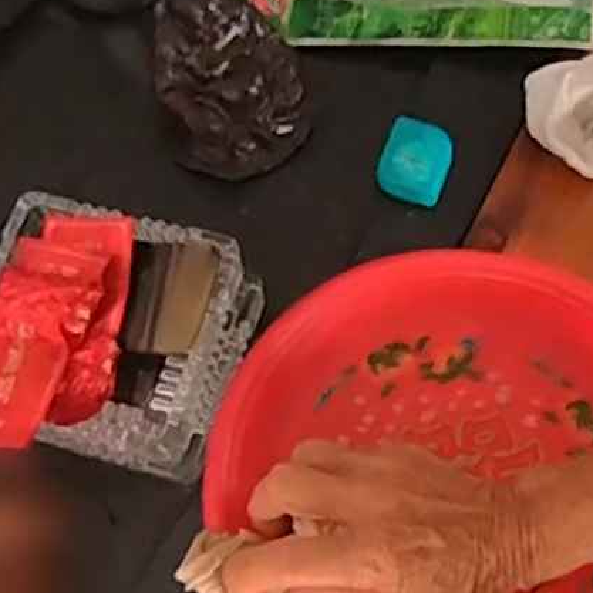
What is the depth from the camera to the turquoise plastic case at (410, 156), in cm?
54.5
